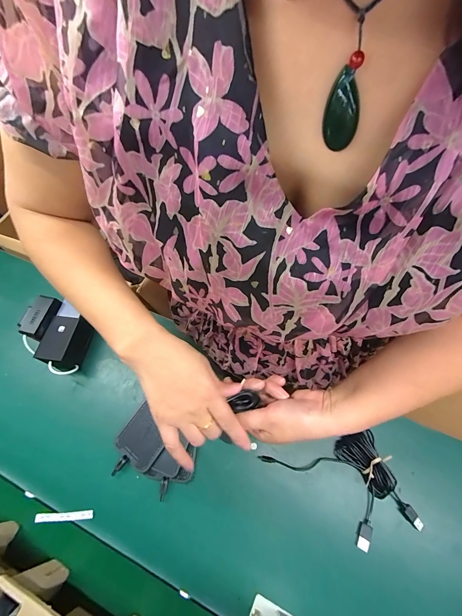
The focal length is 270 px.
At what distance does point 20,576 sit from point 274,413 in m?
0.372

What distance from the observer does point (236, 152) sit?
13.8 cm

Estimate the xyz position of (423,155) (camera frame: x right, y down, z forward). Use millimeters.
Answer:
(87, -68, 123)

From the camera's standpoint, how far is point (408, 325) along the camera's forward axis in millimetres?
171

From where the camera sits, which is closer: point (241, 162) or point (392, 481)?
point (241, 162)

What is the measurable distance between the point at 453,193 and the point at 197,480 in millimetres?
473

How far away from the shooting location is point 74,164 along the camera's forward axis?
8.59 inches

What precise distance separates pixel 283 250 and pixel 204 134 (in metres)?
0.074

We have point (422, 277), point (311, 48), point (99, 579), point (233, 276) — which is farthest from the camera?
point (99, 579)

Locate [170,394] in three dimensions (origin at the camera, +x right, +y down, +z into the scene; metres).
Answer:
(-0.058, 0.083, 0.262)

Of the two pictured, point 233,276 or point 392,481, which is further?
point 392,481

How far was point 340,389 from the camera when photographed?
0.953 ft

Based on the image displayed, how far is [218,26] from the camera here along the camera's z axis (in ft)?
0.375

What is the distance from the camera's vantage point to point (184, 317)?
0.395m

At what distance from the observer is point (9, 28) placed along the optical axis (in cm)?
13.7

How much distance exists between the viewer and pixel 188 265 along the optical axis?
0.637 feet

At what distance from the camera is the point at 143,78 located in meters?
0.130

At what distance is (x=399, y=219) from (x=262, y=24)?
10.7cm

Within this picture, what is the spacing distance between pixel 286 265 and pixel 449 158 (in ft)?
0.282

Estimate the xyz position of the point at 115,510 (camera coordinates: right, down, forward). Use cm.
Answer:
(-17.3, 30.3, 41.1)

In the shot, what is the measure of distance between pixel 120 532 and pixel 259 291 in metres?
0.446

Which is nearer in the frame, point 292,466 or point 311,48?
point 311,48

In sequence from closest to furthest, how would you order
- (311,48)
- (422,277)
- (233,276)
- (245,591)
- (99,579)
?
(311,48) < (422,277) < (233,276) < (245,591) < (99,579)
